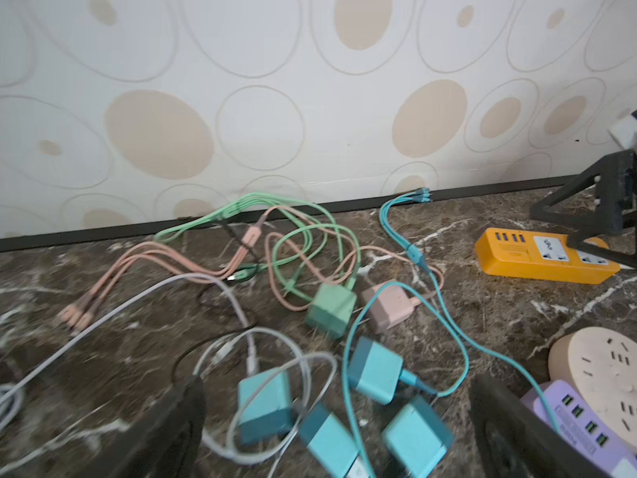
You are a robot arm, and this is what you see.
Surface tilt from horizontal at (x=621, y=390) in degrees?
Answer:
1°
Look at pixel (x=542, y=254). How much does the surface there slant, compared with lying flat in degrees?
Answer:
2°
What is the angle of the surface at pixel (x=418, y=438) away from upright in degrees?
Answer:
86°
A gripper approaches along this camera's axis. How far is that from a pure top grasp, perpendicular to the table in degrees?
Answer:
37°
